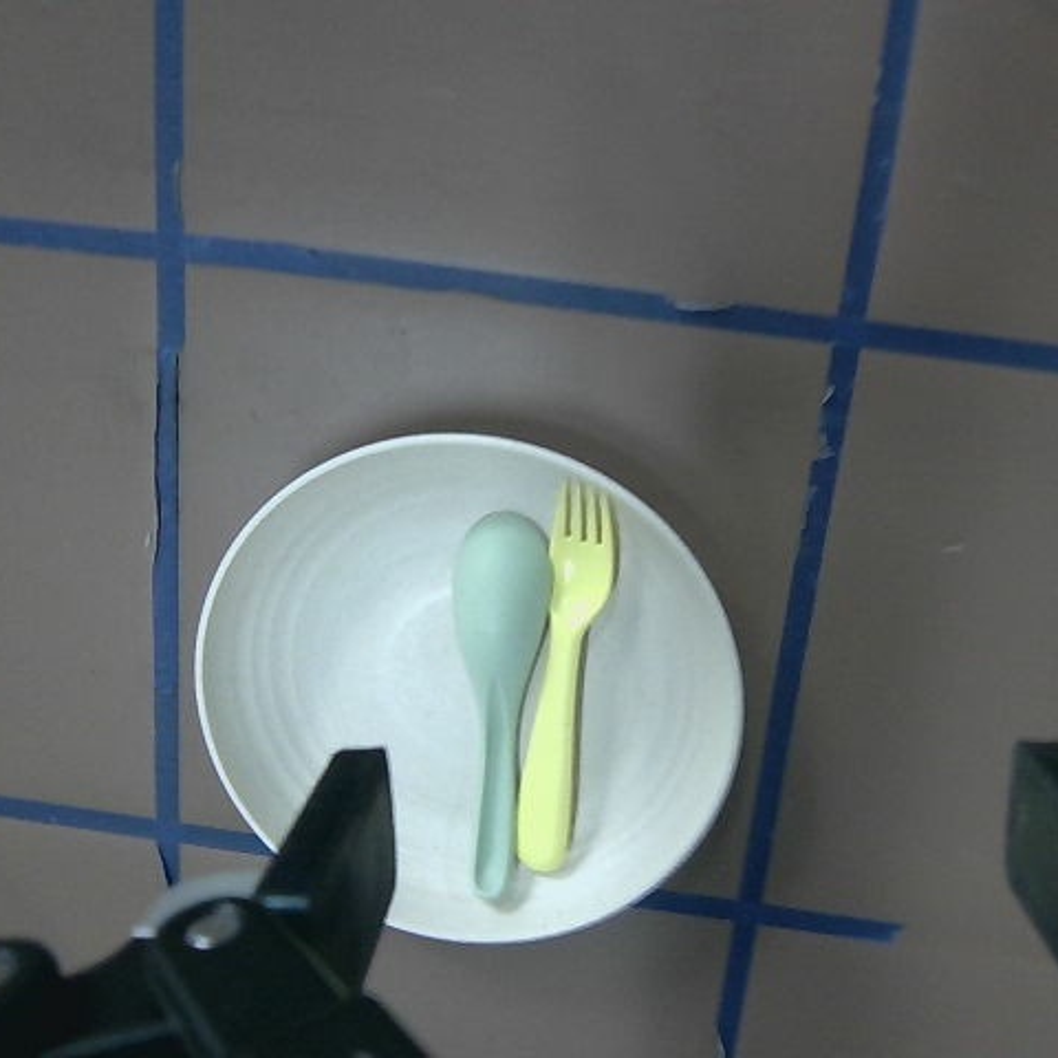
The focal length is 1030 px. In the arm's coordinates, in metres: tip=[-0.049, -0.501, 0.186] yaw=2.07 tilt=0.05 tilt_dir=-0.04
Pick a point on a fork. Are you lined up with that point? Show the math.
Fork: pixel (585, 523)
Where the gripper would land: (683, 481)
Offset right in the picture ≈ -0.035 m
Offset up in the picture ≈ -0.013 m
Picture right, in the arm's axes = (cos(yaw), sin(yaw)) = (cos(2.07), sin(2.07)) = (-0.479, 0.878)
Picture up, in the arm's axes = (-sin(yaw), cos(yaw)) = (-0.878, -0.479)
Move = offset right × picture right + offset up × picture up = -0.035 × (-0.479, 0.878) + (-0.013) × (-0.878, -0.479) = (0.028, -0.025) m
Goal = tip + move = (-0.049, -0.501) + (0.028, -0.025) = (-0.021, -0.526) m
Length of the move = √(0.028² + (-0.025)²) = 0.038 m
Lined up (within 0.02 m)? 0.038 ≥ 0.02, so no
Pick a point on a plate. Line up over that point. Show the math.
Plate: pixel (325, 644)
Where the gripper would land: (683, 481)
Offset right in the picture ≈ -0.136 m
Offset up in the picture ≈ -0.062 m
Picture right, in the arm's axes = (cos(yaw), sin(yaw)) = (cos(2.07), sin(2.07)) = (-0.479, 0.878)
Picture up, in the arm's axes = (-sin(yaw), cos(yaw)) = (-0.878, -0.479)
Move = offset right × picture right + offset up × picture up = -0.136 × (-0.479, 0.878) + (-0.062) × (-0.878, -0.479) = (0.120, -0.090) m
Goal = tip + move = (-0.049, -0.501) + (0.120, -0.090) = (0.071, -0.591) m
Length of the move = √(0.120² + (-0.090)²) = 0.150 m
Already lined up (within 0.02 m)? 0.150 ≥ 0.02, so no
